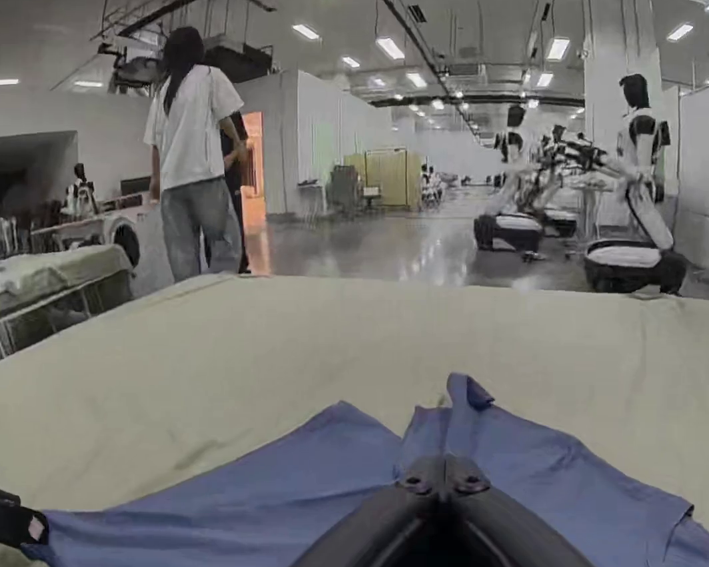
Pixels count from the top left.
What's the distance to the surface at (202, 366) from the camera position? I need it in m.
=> 0.670m
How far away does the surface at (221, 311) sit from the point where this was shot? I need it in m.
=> 0.990m
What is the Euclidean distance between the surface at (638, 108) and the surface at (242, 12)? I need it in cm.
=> 809.7cm
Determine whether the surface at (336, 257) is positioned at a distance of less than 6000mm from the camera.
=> Yep
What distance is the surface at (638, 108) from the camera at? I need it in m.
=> 1.810m
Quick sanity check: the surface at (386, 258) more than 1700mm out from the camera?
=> Yep
